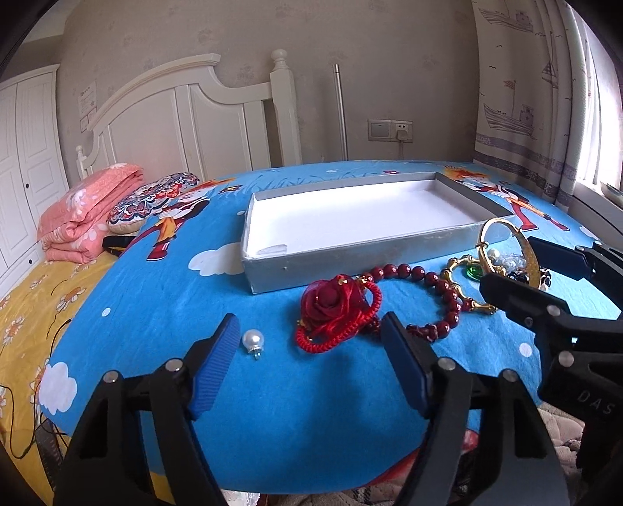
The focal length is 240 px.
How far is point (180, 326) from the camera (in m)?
0.165
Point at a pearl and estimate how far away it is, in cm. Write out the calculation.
Position in the image: (254, 338)
Endpoints: (244, 332), (263, 350)
Apparent size = √((263 - 244)² + (350 - 332)²) = 26 px
Actual size ≈ 1.6 cm
Depth = focal length × actual size / apparent size = 240 × 1.6 / 26 = 14.8 cm
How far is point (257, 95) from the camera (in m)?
0.742
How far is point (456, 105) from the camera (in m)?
0.673
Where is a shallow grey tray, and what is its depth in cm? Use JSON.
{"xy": [303, 234], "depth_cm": 26.0}
